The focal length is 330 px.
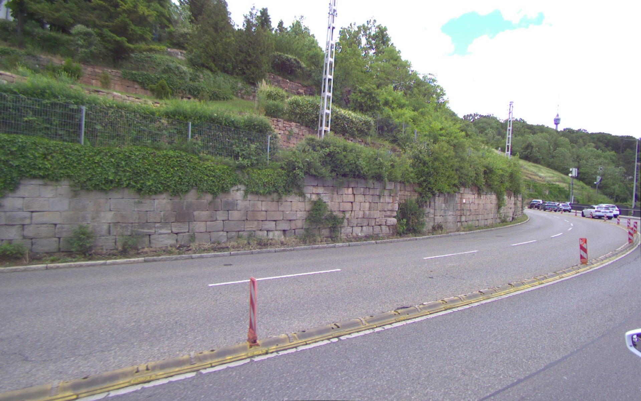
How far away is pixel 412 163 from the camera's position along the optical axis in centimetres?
1629

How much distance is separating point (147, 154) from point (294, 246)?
4.95 meters

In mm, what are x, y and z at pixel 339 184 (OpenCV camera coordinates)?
(616, -663, 12100)

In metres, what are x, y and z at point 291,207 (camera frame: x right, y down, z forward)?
(-1.05, 0.16, 11.19)

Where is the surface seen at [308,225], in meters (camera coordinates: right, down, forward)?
(-0.50, 0.76, 11.41)

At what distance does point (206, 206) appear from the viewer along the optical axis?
9561mm

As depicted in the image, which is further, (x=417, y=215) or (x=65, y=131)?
(x=417, y=215)

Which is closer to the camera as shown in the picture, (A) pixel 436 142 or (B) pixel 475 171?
(A) pixel 436 142

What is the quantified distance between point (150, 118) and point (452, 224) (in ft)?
47.7

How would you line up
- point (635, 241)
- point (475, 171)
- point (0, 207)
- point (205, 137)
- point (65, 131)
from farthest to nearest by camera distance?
point (475, 171), point (635, 241), point (205, 137), point (65, 131), point (0, 207)

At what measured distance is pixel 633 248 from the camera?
11603 mm

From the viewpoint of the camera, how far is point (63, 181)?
788cm

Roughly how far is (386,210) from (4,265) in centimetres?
1170

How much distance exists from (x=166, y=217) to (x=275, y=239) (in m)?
3.29

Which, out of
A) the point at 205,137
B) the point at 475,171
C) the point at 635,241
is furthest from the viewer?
the point at 475,171

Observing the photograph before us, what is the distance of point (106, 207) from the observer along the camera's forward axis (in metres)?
8.33

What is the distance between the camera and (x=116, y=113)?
896cm

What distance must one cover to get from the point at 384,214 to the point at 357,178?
2.21 metres

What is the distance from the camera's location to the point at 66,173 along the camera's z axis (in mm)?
7875

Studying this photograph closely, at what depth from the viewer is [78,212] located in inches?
315

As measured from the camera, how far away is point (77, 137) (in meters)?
8.22

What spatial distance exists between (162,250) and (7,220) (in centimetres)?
321

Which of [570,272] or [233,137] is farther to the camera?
[233,137]
